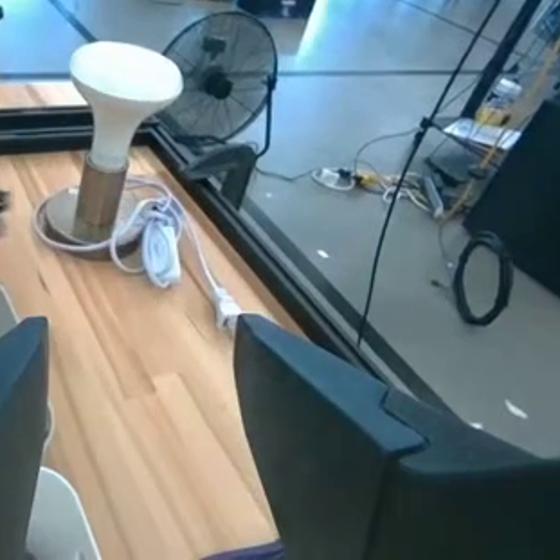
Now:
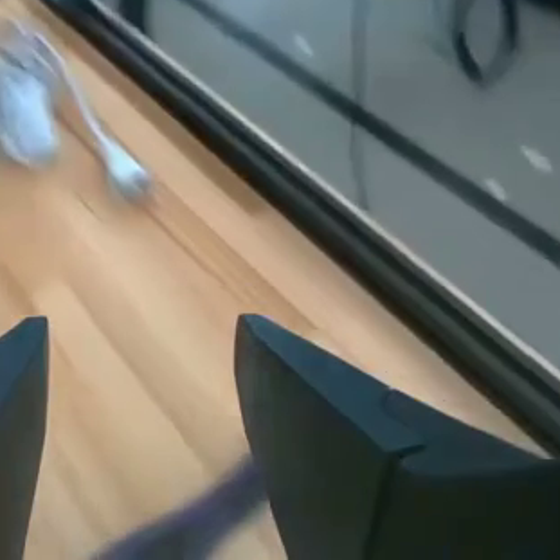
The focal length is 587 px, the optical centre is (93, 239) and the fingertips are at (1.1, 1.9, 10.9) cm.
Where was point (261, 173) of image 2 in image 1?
[327, 336]
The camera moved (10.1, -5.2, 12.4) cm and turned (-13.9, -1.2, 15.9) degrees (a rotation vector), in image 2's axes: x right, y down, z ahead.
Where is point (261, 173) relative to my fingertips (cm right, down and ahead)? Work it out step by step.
Same point in image 1: (327, 336)
Lens distortion: small
With the camera's turn undone = (327, 336) rotated by (13.9, 1.2, -15.9) degrees = (340, 124)
Parallax in x = 340 - 261 = 79 px
Pixels from centre = 340 - 93 = 247 px
Depth = (focal length * move right - pixels from centre * move ahead) / parallax = (587 * 10.1 - 247 * 12.4) / 79 = (5928.7 - 3062.8) / 79 = 2865.9 / 79 = 36.3 cm
Right of the camera = (x - centre x) * depth / focal length = (261 - 93) * 36.3 / 587 = 10.4 cm
Down from the camera = (y - centre y) * depth / focal length = (173 - 239) * 36.3 / 587 = -4.1 cm
From the fingertips = (right, down, depth) - fingertips = (10.4, -4.1, 36.3) - (1.1, 1.9, 10.9) = (9.3, -6.0, 25.4) cm
Would the fingertips close on that exact spot? no
